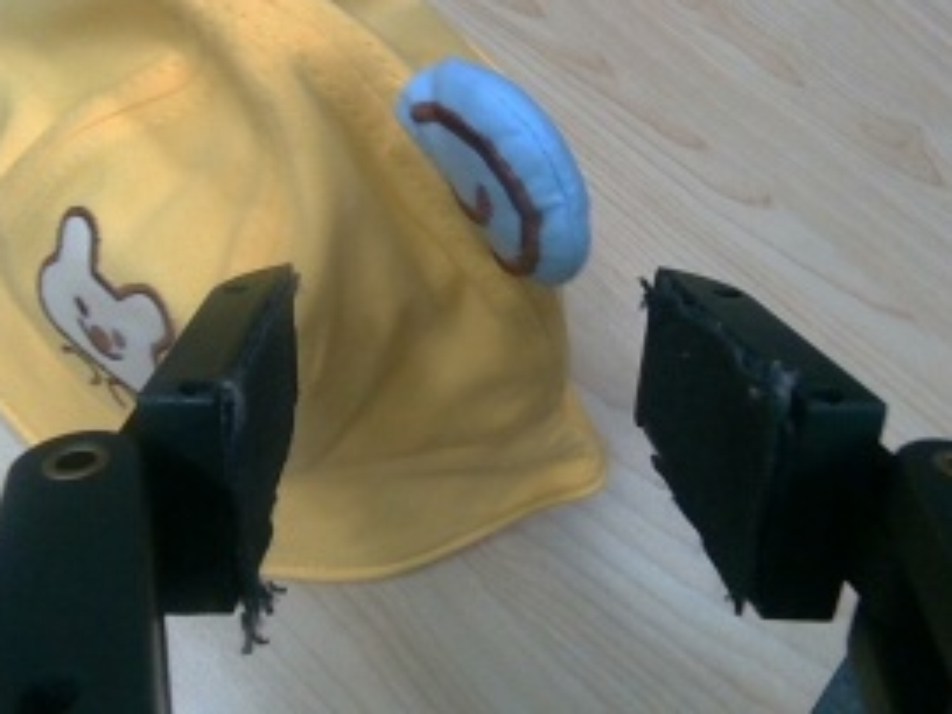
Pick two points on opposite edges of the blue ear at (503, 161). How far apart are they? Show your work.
Actual span: about 4.2 cm
Edges: (437, 65), (578, 269)
Span in the image = sqrt((578 - 437)^2 + (269 - 65)^2) = 248 px
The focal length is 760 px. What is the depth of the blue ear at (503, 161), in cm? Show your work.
Depth = focal length * actual span / span in the image = 760 * 4.2 / 248 = 12.9 cm
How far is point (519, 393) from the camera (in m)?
0.19
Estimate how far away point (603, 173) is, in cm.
29.0
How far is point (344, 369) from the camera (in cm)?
15.9
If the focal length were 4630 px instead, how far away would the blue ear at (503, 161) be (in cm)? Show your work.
Depth = focal length * actual span / span in the image = 4630 * 4.2 / 248 = 78.4 cm
